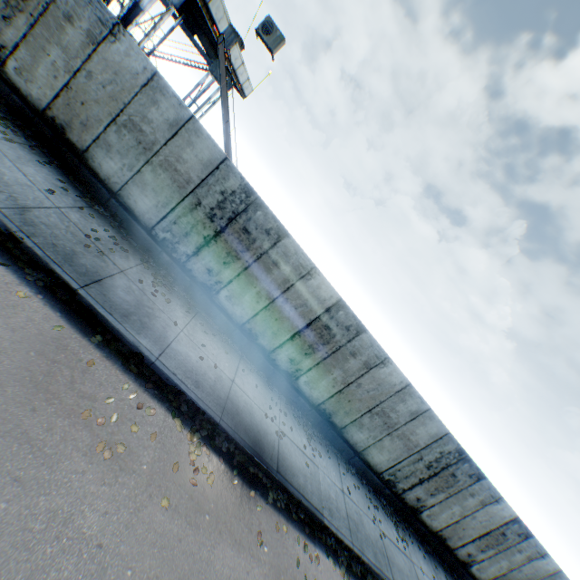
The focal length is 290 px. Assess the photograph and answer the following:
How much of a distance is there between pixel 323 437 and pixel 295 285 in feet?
17.5

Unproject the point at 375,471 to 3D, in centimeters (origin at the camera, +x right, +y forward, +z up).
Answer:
(303, 1027, -643)

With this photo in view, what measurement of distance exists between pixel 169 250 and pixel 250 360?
4.02m

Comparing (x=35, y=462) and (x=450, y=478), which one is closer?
(x=35, y=462)

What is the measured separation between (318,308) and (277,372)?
97.1 inches

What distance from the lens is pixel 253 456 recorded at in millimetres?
6359

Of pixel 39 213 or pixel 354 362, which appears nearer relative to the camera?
pixel 39 213

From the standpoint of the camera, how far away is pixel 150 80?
695 cm

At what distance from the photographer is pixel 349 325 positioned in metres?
8.70

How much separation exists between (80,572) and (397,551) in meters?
9.45

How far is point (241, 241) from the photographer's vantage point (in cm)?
801

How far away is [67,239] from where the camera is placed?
5922mm

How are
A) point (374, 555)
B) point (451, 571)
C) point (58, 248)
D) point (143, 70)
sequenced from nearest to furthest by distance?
point (58, 248) → point (143, 70) → point (374, 555) → point (451, 571)

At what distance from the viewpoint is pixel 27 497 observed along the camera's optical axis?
10.4 ft

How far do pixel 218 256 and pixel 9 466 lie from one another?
581 cm

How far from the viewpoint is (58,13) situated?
21.6 feet

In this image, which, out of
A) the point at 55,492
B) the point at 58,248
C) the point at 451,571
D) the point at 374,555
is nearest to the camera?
the point at 55,492

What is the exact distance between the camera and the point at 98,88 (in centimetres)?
700

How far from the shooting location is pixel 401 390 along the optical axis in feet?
30.6

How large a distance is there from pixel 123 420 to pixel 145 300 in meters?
2.87

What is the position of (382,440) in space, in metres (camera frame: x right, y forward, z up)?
(3.17, 9.88, -5.14)

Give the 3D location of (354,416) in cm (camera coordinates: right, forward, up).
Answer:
(215, 961, -419)

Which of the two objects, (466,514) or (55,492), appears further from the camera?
(466,514)
